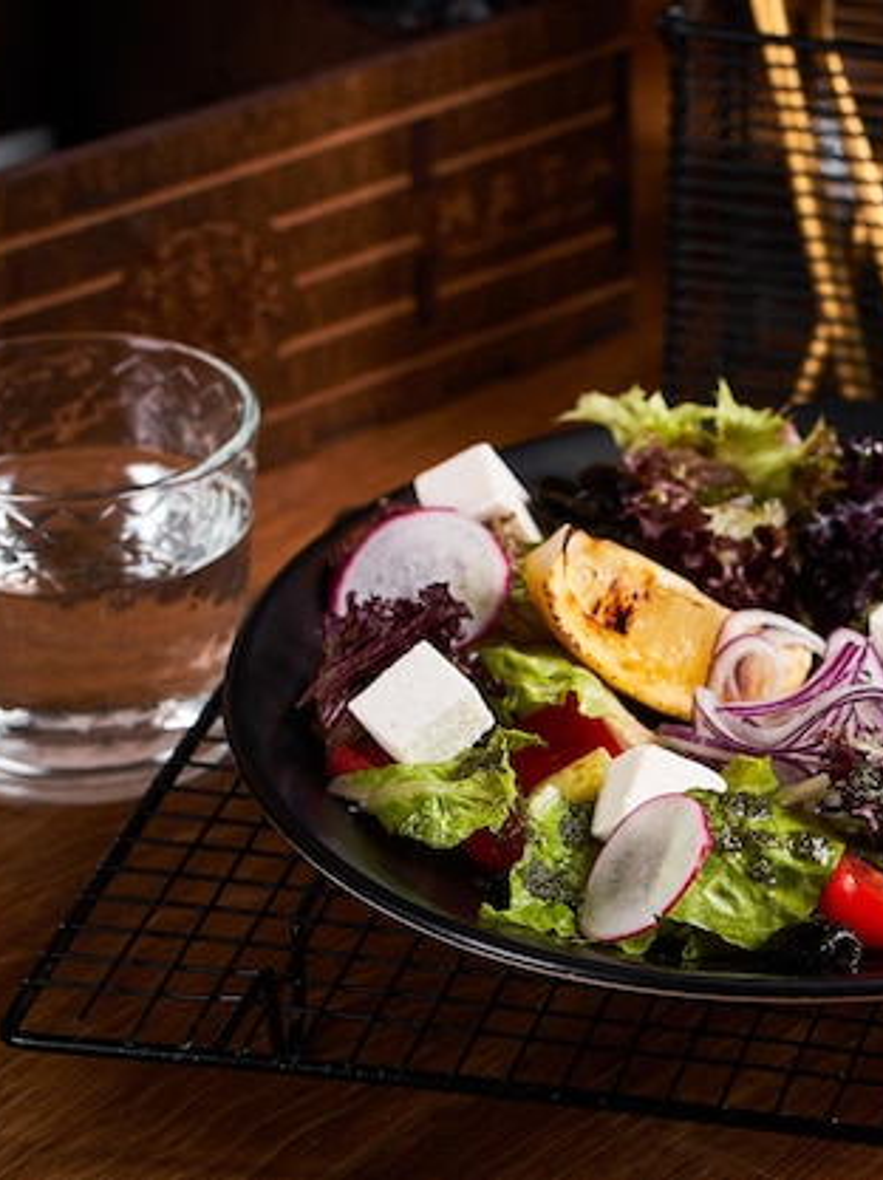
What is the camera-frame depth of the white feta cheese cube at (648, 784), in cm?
80.4
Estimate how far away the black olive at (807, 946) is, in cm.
77.4
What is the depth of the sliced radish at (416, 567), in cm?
88.8
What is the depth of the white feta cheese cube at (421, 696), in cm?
82.9
